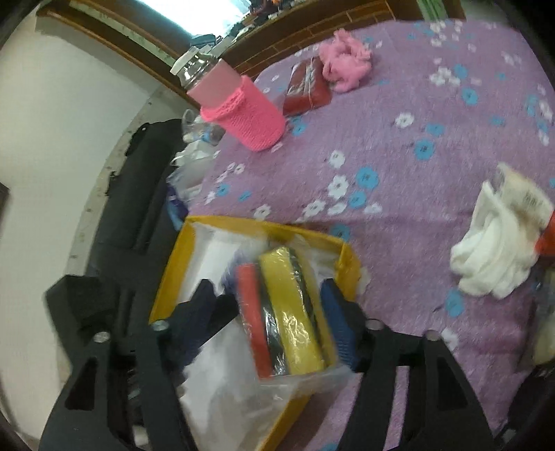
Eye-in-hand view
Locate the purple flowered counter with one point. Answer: (416, 115)
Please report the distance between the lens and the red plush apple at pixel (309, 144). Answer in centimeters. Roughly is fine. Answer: not found
